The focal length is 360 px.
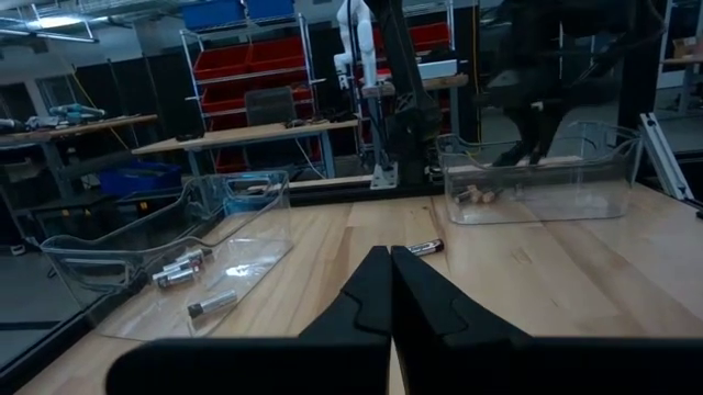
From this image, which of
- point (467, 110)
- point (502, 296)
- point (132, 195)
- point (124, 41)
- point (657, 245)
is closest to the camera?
point (502, 296)

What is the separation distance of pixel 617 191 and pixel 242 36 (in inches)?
152.43

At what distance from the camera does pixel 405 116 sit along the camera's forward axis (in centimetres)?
60.6

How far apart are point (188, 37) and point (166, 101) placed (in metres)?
0.72

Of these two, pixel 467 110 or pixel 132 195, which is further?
pixel 467 110

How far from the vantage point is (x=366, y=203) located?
0.65 meters

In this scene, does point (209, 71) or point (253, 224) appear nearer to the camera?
point (253, 224)

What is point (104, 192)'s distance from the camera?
2.99 metres

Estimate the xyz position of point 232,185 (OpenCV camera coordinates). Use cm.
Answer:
(-19.6, -2.4, 57.4)

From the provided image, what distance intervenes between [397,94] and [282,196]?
285 millimetres

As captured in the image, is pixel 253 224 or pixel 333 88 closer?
pixel 253 224

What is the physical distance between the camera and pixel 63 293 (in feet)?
7.49

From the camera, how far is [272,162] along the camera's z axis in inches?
135.57

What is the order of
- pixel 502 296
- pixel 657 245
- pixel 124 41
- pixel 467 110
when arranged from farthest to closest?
pixel 124 41 → pixel 467 110 → pixel 657 245 → pixel 502 296

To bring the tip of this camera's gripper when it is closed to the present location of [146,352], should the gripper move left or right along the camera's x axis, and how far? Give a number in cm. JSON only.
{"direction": "left", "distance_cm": 3.0}

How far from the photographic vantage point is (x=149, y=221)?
0.48 metres

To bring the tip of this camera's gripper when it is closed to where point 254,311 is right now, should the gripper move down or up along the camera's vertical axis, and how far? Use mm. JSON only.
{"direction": "down", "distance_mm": 98}

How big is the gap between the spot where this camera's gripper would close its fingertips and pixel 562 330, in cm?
26.1

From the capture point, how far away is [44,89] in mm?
4323

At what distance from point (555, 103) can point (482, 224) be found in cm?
18.6

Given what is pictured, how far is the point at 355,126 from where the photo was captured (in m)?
2.79

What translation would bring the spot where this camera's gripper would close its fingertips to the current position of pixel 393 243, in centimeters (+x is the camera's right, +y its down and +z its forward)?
(4.4, 3.9, 37.7)

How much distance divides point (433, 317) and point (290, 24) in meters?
4.04

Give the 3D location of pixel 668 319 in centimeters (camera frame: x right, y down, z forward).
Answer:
(25.8, 9.8, 28.8)

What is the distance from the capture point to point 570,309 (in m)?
0.32

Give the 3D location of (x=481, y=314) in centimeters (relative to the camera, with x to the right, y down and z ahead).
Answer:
(2.3, 2.1, 6.4)

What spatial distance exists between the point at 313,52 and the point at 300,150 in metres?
1.13
